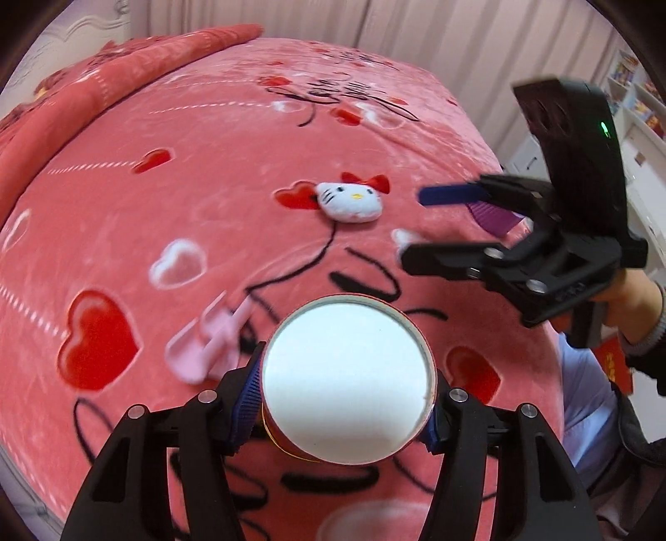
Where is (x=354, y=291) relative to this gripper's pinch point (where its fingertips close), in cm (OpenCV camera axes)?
(1.9, -3.1, 6.3)

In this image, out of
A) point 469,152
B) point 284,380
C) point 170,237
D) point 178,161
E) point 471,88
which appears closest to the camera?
point 284,380

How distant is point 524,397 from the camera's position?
167 mm

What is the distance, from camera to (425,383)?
6.7 centimetres

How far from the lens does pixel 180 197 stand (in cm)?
21.3

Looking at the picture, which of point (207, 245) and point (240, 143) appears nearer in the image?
point (207, 245)

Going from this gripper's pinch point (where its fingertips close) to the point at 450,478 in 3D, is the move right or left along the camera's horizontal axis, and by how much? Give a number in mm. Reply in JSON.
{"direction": "right", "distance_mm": 29}

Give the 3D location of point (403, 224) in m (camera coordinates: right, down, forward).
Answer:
(0.070, -0.060, 0.235)

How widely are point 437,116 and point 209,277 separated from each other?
1.942 feet

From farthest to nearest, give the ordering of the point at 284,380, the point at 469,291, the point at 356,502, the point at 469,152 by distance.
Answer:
the point at 469,152 > the point at 469,291 > the point at 356,502 > the point at 284,380

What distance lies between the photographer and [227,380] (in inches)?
3.27

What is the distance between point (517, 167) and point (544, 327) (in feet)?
5.803

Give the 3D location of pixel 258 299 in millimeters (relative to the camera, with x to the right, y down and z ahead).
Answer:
(-51, 9, 178)

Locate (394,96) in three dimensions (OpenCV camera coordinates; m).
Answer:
(0.155, -0.459, 0.479)

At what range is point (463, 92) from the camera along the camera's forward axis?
1179 mm

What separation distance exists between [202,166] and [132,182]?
3.67 inches

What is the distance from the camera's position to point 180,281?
6.79 inches

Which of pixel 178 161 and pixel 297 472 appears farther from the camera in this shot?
pixel 178 161

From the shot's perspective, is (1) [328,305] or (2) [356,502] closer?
(1) [328,305]

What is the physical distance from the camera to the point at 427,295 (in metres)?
0.203

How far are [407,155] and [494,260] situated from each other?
28.3 centimetres

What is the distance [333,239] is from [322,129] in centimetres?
21.1

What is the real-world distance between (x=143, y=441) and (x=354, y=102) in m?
0.539

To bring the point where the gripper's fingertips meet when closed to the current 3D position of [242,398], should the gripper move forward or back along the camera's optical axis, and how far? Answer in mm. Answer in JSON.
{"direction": "back", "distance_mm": 56}

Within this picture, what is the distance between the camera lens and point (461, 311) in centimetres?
20.1

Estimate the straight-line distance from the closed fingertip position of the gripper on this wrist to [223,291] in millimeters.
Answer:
95

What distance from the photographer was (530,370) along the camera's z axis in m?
0.182
